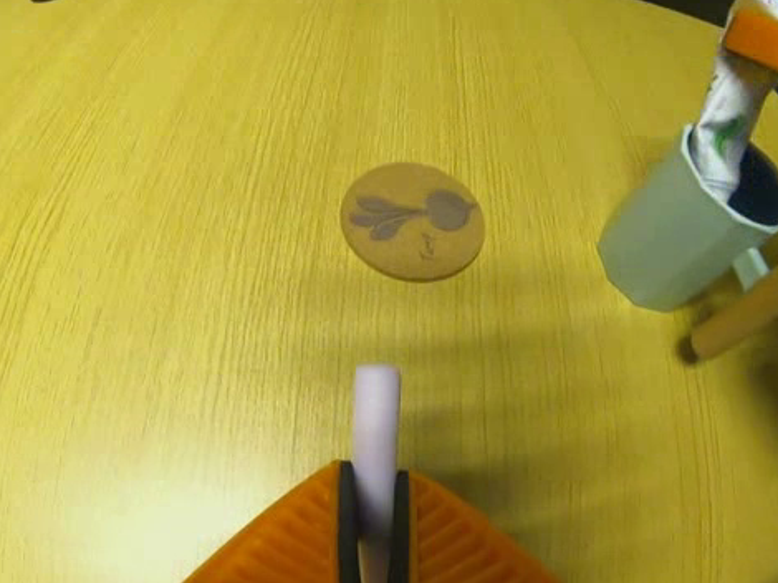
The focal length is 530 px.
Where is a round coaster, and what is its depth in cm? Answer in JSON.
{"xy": [408, 211], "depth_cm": 31.1}
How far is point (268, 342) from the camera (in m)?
0.258
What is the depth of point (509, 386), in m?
0.259
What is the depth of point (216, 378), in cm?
24.3
